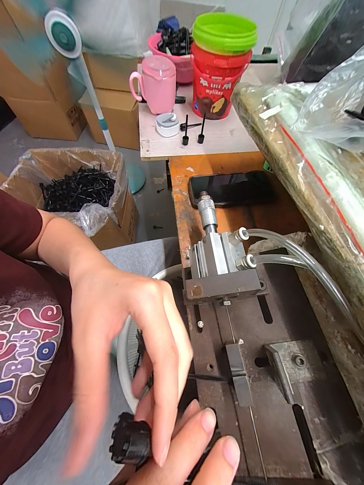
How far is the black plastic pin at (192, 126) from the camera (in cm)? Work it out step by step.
Endpoints: (179, 126), (201, 126)
Physical size ≈ 5.6 cm
Apparent size = 201 - 179 = 22 px
Focal length ≈ 170 px
Distance from the camera = focal length · physical size / apparent size = 170 · 5.6 / 22 = 43.3 cm
